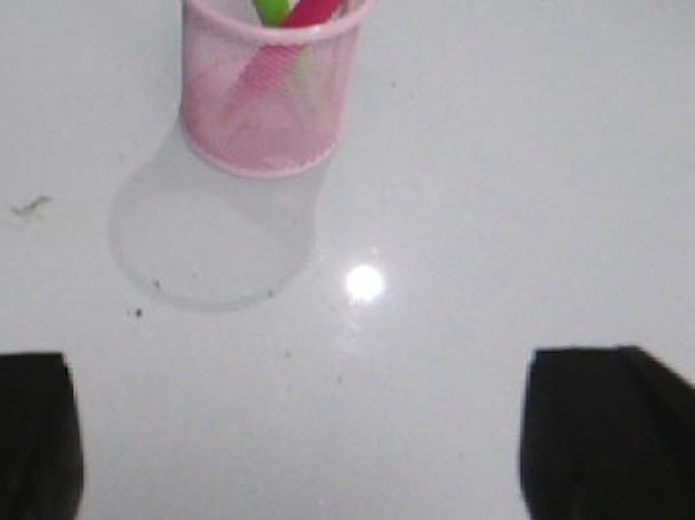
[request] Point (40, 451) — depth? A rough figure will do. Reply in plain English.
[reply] The image puts point (40, 451) at a depth of 4 inches.
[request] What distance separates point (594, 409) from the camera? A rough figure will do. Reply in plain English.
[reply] The camera is separated from point (594, 409) by 4 inches.
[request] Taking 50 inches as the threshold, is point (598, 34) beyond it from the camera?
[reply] No
